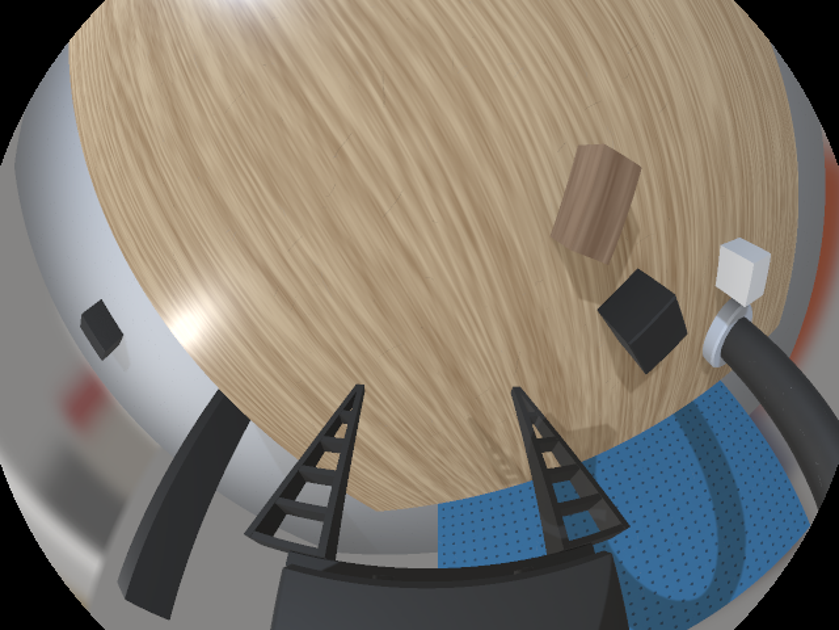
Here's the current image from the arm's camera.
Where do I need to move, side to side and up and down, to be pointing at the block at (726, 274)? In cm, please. Right: 27.9 cm / up: 5.6 cm.
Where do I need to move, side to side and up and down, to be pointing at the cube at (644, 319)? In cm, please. Right: 13.5 cm / up: 2.3 cm.
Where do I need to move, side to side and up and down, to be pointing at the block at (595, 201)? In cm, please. Right: 8.2 cm / up: 8.7 cm.
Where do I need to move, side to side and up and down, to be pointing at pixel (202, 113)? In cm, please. Left: 16.0 cm / up: 15.7 cm.
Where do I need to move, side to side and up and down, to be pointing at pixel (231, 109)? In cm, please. Left: 13.2 cm / up: 15.1 cm.
